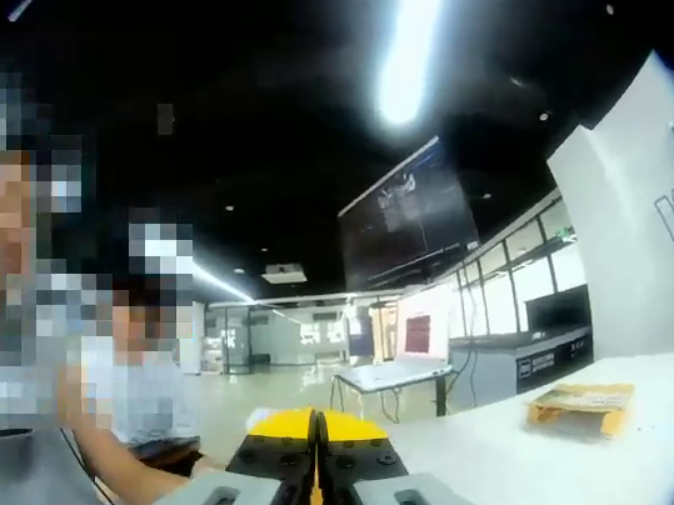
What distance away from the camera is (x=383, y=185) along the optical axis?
35.43 inches

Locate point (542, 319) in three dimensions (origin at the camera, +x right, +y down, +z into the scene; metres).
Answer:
(2.946, 0.818, 2.840)

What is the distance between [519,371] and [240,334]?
4632 mm

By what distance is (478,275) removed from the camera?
16.035ft

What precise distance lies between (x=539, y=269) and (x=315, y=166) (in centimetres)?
350.1

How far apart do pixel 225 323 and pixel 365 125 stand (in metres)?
4.282

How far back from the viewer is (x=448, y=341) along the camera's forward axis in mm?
631

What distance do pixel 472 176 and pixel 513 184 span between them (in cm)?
70.3

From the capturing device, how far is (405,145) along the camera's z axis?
2.391 metres

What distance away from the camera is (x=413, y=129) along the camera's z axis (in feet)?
7.199

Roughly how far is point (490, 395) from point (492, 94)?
8.811ft

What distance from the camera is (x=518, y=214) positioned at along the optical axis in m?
3.463

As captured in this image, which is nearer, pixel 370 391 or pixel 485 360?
pixel 370 391

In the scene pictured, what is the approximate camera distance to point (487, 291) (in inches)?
180.90

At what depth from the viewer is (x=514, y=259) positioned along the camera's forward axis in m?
3.801

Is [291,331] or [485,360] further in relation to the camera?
[291,331]

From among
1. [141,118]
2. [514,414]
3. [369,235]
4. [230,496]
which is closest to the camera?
[230,496]

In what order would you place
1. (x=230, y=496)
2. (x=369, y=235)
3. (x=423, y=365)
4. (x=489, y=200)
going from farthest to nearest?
(x=489, y=200) > (x=369, y=235) > (x=423, y=365) > (x=230, y=496)

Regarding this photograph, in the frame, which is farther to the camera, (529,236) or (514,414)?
(529,236)

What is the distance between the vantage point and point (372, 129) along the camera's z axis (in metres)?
2.205

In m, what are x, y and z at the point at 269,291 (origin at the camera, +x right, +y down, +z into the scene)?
(-1.380, 0.798, 5.250)

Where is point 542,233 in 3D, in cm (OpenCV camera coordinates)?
(307.7, -40.8, 309.0)

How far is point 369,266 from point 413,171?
0.369m
